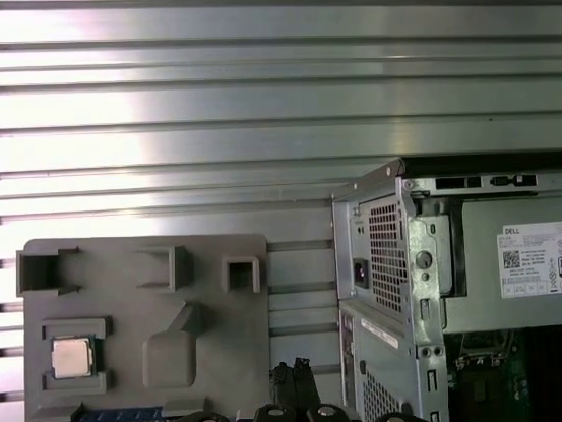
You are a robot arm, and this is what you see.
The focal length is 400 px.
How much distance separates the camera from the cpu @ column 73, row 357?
0.335 meters.
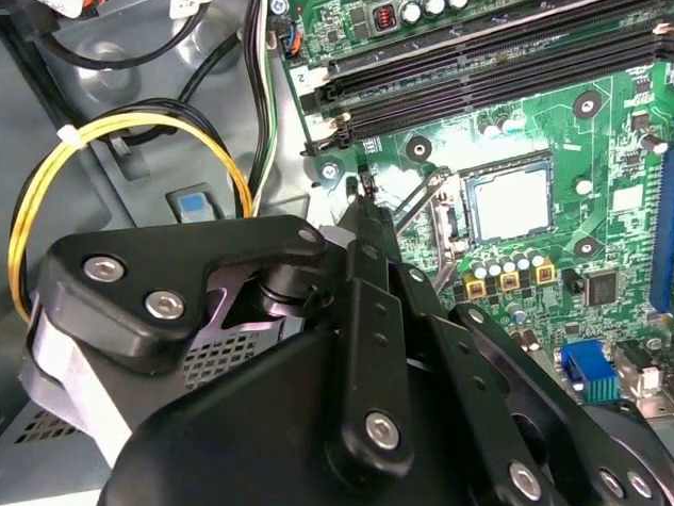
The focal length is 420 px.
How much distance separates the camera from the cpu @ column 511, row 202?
0.202 meters.
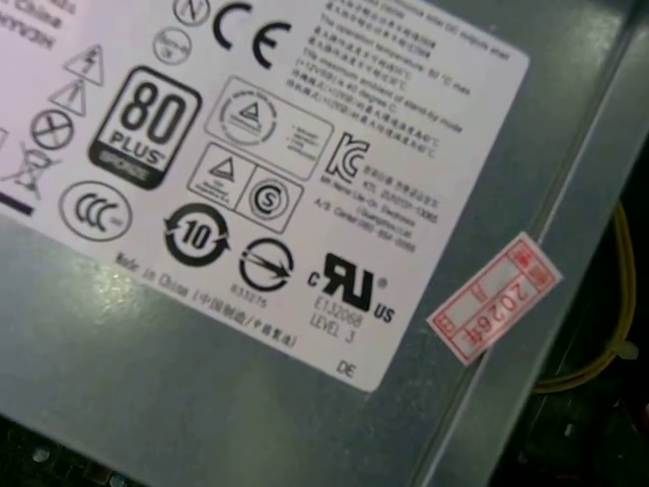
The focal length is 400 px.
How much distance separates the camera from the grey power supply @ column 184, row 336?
0.043 meters.
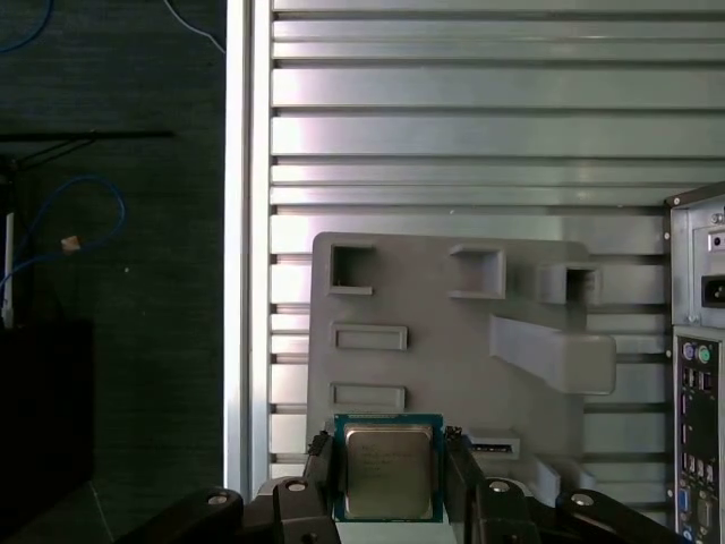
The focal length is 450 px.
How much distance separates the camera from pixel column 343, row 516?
0.151 meters.
